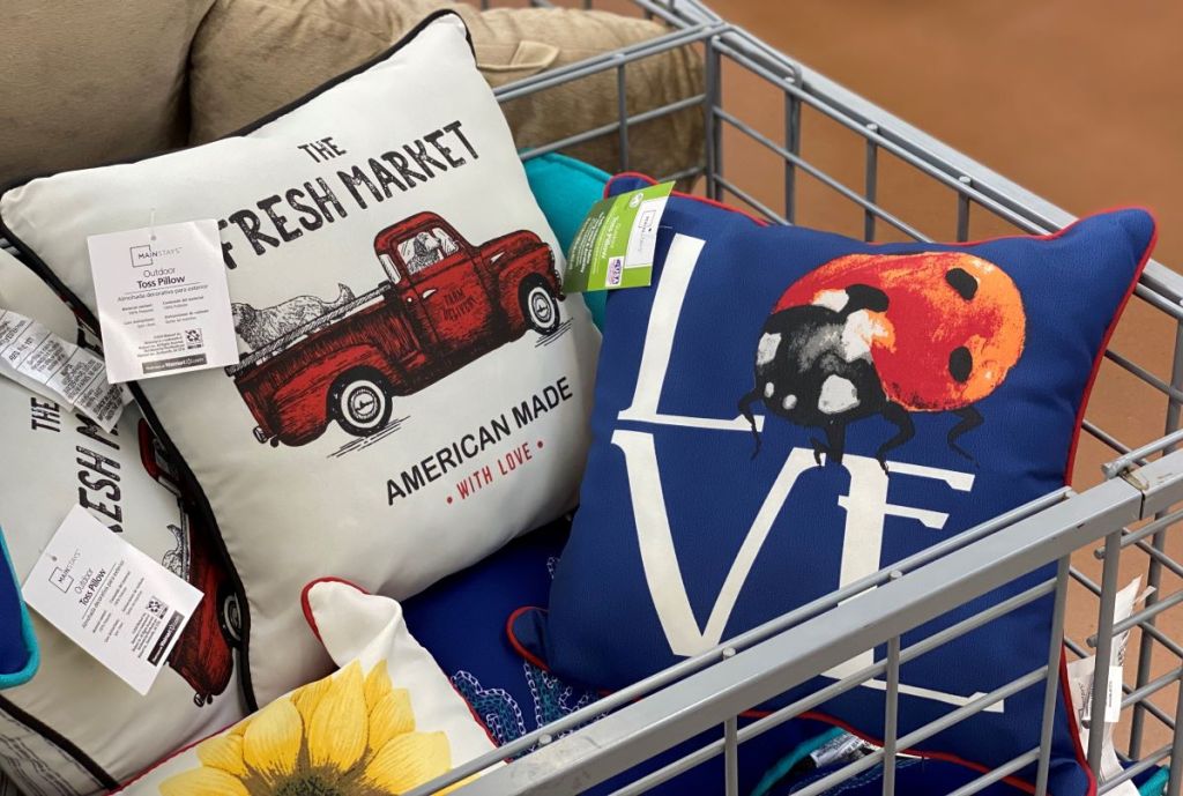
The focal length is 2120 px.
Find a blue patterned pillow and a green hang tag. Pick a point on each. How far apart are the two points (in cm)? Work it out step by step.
Blue patterned pillow: at (525, 682), depth ≈ 149.2 cm
Green hang tag: at (617, 242), depth ≈ 154.1 cm
Difference across the image ≈ 32.0 cm
Depth difference = 154.1 − 149.2 = 4.9 cm
Total distance = √(difference across the image² + depth difference²) = √(32.0² + 4.9²) = 32.4 cm
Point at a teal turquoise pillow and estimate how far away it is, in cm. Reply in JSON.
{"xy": [568, 203], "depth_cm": 169.5}
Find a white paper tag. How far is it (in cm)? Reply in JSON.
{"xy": [109, 599], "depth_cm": 139.1}
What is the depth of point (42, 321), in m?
1.446
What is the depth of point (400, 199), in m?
1.526
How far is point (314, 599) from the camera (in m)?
1.454
